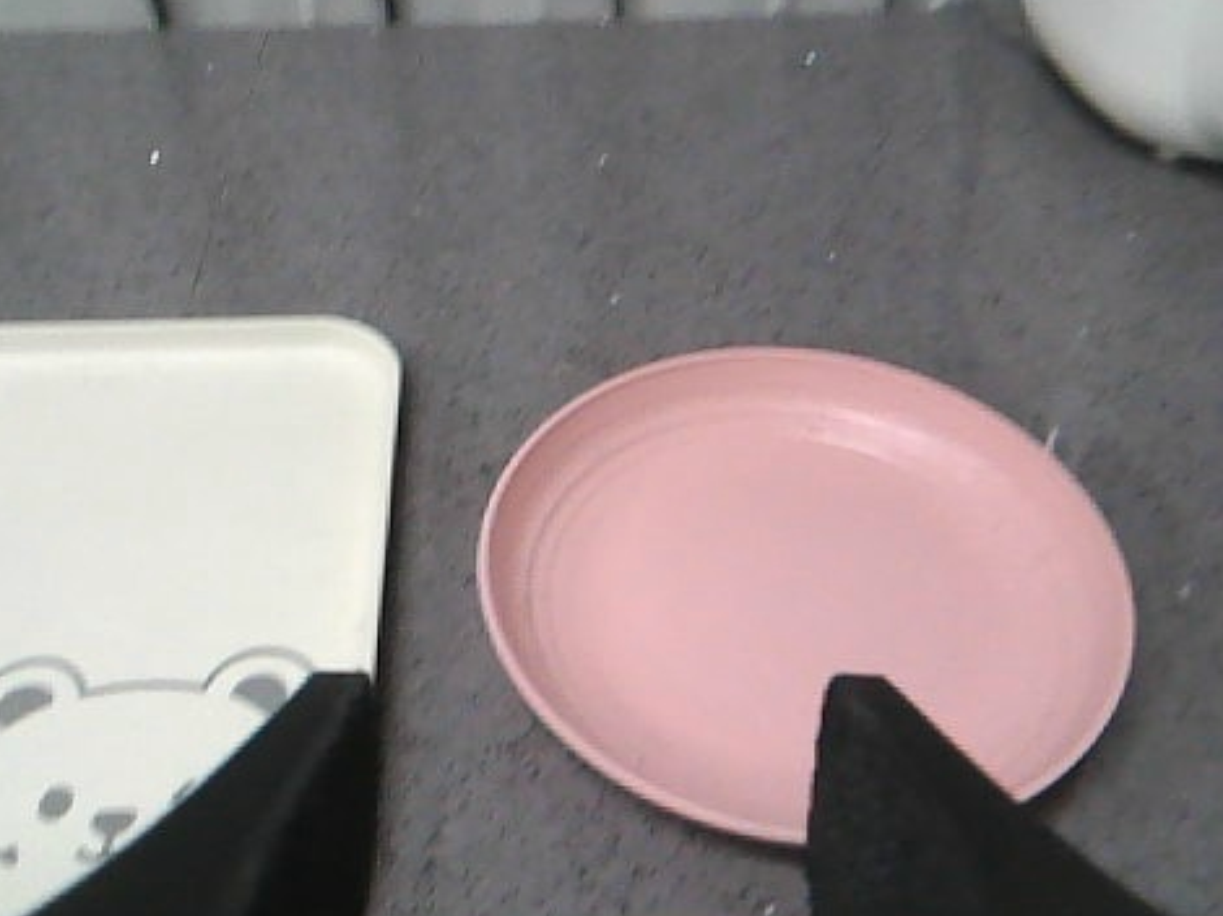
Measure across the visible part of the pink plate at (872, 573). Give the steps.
Real size ≈ 19.5 cm
Endpoints: (496, 647), (1107, 527)
Size in pixels = √((1107 − 496)² + (647 − 527)²) = 623 px
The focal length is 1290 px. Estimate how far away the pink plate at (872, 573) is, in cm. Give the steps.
Distance = focal length × real size / size in pixels = 1290 × 19.5 / 623 = 40.4 cm
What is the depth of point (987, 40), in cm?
71.4
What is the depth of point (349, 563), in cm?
42.6
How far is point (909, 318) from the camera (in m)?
0.530
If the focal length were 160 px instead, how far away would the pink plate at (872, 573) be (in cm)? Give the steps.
Distance = focal length × real size / size in pixels = 160 × 19.5 / 623 = 5.0 cm
